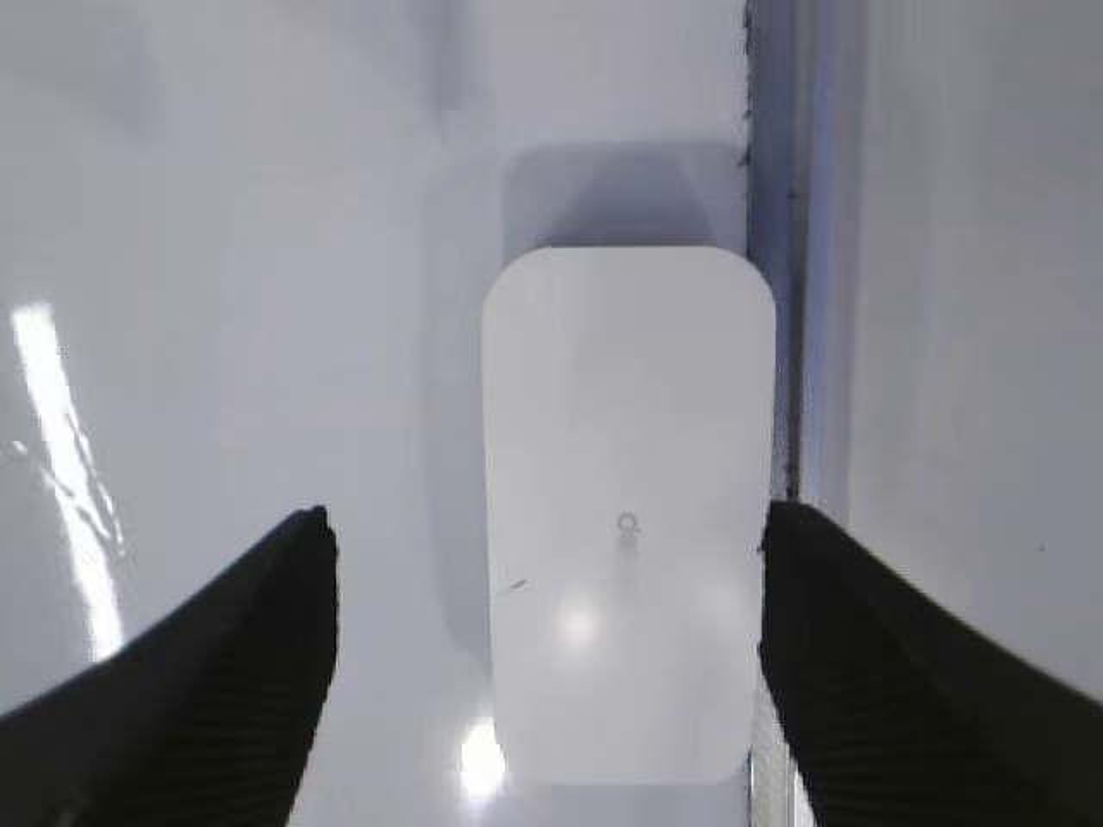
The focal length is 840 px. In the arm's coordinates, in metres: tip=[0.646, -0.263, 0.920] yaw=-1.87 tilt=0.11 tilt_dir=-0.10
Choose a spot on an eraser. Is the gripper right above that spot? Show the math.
Eraser: pixel (629, 519)
Where the gripper would land: (548, 410)
Offset right in the picture ≈ 0.018 m
Offset up in the picture ≈ -0.025 m
Picture right, in the arm's axes = (cos(yaw), sin(yaw)) = (cos(-1.87), sin(-1.87)) = (-0.295, -0.956)
Picture up, in the arm's axes = (-sin(yaw), cos(yaw)) = (0.956, -0.295)
Move = offset right * picture right + offset up * picture up = 0.018 * (-0.295, -0.956) + (-0.025) * (0.956, -0.295) = (-0.029, -0.010) m
Target = tip + move = (0.646, -0.263) + (-0.029, -0.010) = (0.617, -0.273) m
Length of the move = sqrt((-0.029)^2 + (-0.010)^2) = 0.031 m
Lined up (within 0.02 m)? 0.031 >= 0.02, so no
